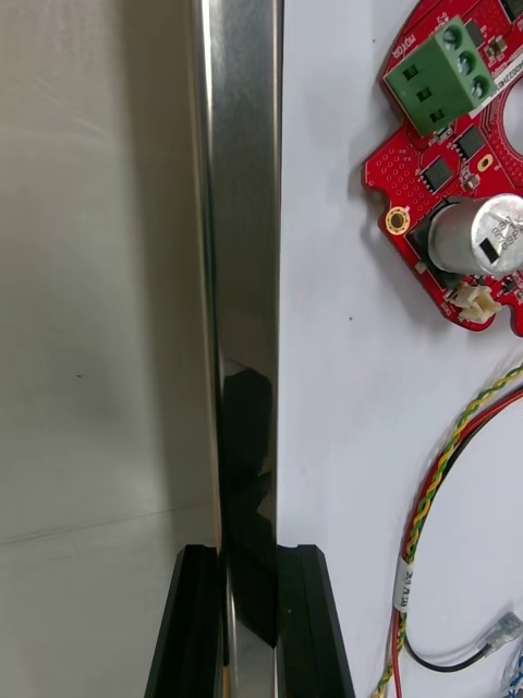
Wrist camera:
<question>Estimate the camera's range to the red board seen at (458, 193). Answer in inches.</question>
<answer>4.6 inches</answer>
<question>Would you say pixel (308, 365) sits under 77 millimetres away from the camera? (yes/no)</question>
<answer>no</answer>
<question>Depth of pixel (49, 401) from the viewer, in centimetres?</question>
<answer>10.0 centimetres</answer>
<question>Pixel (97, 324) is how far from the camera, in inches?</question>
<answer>3.8 inches</answer>
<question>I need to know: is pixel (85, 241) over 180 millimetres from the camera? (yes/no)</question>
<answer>no</answer>
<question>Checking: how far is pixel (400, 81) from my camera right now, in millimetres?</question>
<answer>101 millimetres</answer>
